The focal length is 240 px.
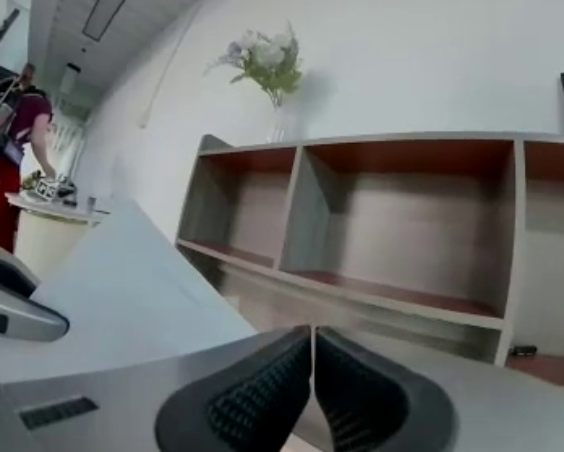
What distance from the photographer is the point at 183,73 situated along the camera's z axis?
1.035 metres

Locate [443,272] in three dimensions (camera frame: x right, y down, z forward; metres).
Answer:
(0.253, 0.080, 0.339)

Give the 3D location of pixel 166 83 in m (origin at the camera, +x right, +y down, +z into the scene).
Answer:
(-0.642, -0.746, 1.149)

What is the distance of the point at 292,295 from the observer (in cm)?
49.9

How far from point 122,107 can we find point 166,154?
117.5 centimetres

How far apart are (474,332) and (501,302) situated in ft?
0.370

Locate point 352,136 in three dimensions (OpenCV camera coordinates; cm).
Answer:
(10.0, -12.8, 32.8)

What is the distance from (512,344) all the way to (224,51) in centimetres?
122.4

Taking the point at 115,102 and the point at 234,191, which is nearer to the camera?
the point at 234,191

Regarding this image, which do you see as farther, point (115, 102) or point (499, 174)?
point (115, 102)

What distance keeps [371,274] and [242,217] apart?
0.349 m

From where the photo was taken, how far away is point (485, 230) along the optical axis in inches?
12.03

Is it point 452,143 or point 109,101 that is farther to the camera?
point 109,101

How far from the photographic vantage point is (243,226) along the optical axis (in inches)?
24.19

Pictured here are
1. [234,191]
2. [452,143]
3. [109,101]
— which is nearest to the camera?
[452,143]

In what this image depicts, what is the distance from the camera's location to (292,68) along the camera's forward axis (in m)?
0.494

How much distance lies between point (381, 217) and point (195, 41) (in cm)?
132.9

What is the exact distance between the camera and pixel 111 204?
45.44 inches

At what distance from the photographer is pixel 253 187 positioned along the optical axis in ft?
2.016

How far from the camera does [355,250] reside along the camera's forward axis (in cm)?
43.5

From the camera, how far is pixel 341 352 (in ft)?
0.282

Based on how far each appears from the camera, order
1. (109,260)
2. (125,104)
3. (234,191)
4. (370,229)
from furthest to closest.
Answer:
(125,104)
(234,191)
(370,229)
(109,260)

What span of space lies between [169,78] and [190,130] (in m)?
0.573
